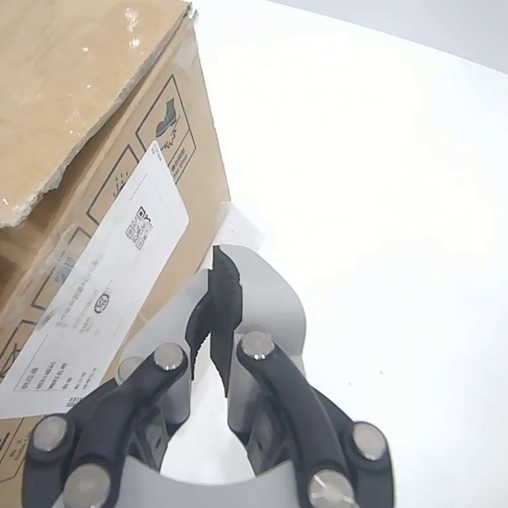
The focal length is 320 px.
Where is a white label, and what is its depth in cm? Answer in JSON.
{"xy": [95, 284], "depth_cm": 14.3}
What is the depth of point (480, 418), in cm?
20.3
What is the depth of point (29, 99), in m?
0.124
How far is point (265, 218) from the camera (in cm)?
27.3
